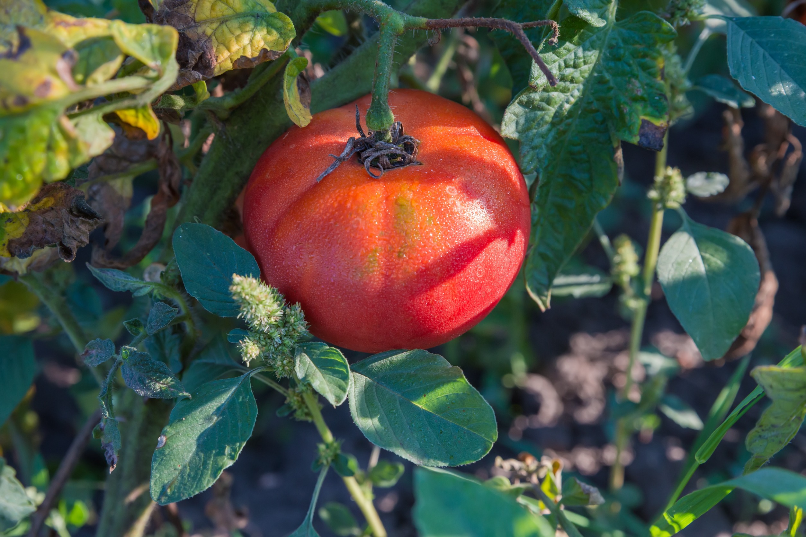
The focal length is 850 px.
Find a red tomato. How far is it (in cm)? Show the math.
Pixel: (391, 227)
Opposite edges: (246, 237), (529, 217)
Apparent span = √((529 − 246)² + (237 − 217)²) = 284 px
Physical span ≈ 8.4 cm
Distance from the camera = focal length × physical span / apparent span = 850 × 8.4 / 284 = 25.1 cm
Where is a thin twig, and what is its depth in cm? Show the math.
Pixel: (505, 26)
Opposite edges: (427, 20), (554, 44)
Apparent span = √((554 − 427)² + (44 − 20)²) = 129 px
Physical span ≈ 3.7 cm
Distance from the camera = focal length × physical span / apparent span = 850 × 3.7 / 129 = 24.4 cm
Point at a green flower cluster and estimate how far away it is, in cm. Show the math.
Pixel: (267, 324)
Opposite edges: (246, 276), (291, 375)
Apparent span = √((291 − 246)² + (375 − 276)²) = 109 px
Physical span ≈ 3.2 cm
Distance from the camera = focal length × physical span / apparent span = 850 × 3.2 / 109 = 25.0 cm
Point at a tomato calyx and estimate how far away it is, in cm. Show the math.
Pixel: (378, 150)
Opposite edges: (330, 155), (418, 143)
Apparent span = √((418 − 330)² + (155 − 143)²) = 89 px
Physical span ≈ 2.7 cm
Distance from the camera = focal length × physical span / apparent span = 850 × 2.7 / 89 = 25.8 cm
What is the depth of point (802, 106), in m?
0.27
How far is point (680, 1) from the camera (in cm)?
29.4
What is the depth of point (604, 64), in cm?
27.3
